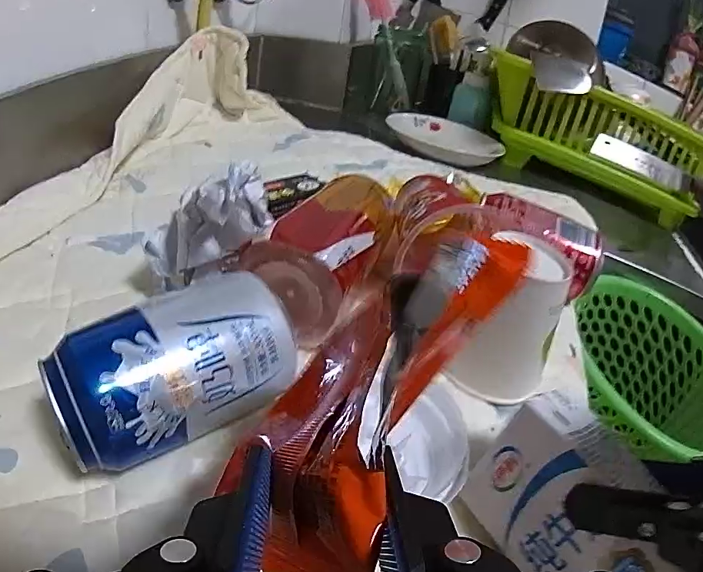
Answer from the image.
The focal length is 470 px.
The spot at (608, 224) or the spot at (129, 182), which one's closer?
Answer:
the spot at (129, 182)
At which pixel can you see the lime-green drying rack, and how far away, in cm? If something is missing from the image, reply "n/a".
Answer:
(561, 150), 67 cm
